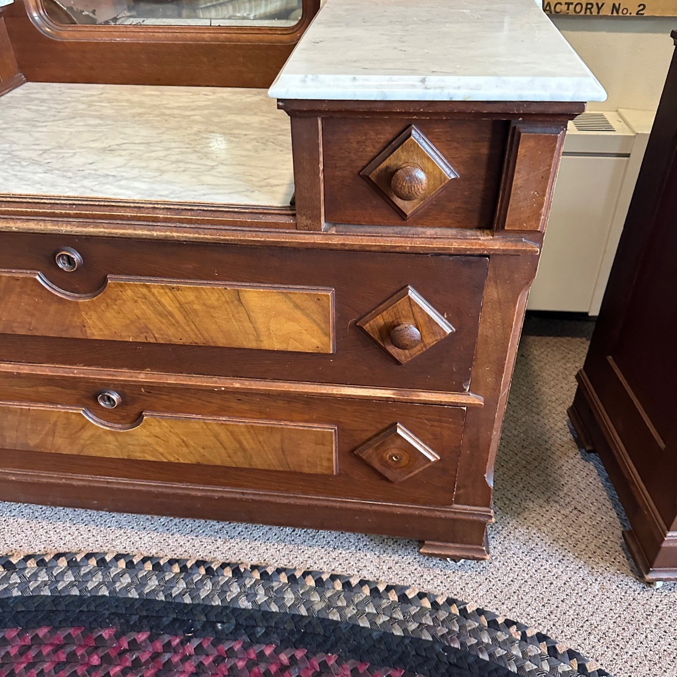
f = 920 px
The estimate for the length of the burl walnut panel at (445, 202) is 0.2 metres.
